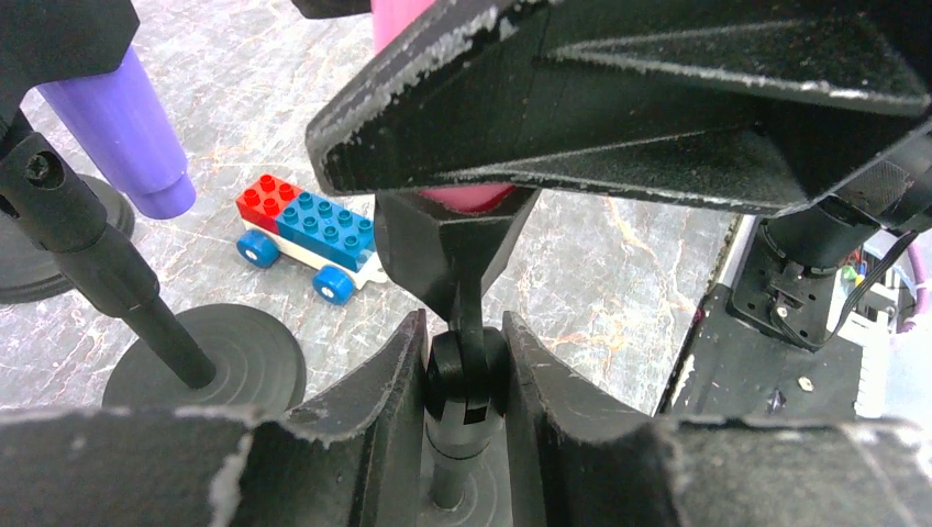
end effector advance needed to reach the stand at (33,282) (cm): 10.5
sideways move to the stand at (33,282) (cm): left: 28.0
